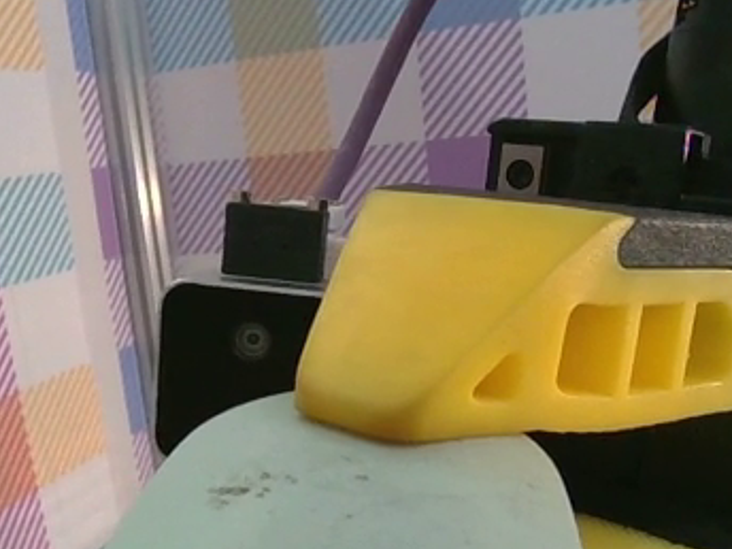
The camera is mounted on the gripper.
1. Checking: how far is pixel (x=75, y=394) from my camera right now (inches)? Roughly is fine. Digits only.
30
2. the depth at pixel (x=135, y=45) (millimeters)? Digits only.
791
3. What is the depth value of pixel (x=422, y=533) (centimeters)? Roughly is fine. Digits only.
7
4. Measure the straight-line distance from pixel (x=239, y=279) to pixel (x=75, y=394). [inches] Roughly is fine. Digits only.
25
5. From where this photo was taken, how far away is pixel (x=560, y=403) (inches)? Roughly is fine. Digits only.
4
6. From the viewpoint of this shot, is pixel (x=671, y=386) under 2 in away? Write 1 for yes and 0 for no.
0
